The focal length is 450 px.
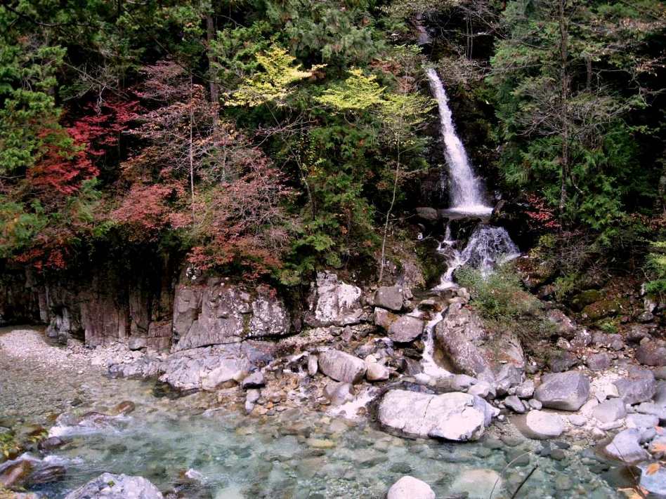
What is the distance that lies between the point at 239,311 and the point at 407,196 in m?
6.97

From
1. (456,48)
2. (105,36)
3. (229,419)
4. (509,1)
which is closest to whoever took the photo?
(229,419)

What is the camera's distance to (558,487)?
249 inches

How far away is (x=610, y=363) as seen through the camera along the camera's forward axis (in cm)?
922

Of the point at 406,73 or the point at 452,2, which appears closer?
the point at 406,73

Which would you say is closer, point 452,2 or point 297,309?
point 297,309

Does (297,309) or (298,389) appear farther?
(297,309)

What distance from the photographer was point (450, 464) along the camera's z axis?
684 cm

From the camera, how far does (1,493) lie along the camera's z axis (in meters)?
5.07

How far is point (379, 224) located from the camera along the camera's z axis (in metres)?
13.9

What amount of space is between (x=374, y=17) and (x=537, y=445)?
14.0m

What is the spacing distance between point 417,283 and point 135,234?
7.57m

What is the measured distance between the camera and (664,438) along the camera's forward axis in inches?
275

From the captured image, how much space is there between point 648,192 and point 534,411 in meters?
6.12

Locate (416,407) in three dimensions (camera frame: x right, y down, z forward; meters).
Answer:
(1.45, 2.76, 7.85)

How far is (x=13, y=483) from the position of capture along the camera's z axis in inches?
251

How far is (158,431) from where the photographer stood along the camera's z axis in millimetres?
7895

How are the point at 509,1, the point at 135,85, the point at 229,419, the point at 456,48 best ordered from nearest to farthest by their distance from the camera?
the point at 229,419 < the point at 135,85 < the point at 509,1 < the point at 456,48

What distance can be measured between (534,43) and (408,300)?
7739mm

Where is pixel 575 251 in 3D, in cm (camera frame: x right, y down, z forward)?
(584, 5, 1082)

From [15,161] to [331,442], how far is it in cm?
818

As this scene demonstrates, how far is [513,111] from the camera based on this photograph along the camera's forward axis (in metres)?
12.6

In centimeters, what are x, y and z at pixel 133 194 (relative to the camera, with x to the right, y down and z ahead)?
(-487, -134, 1097)
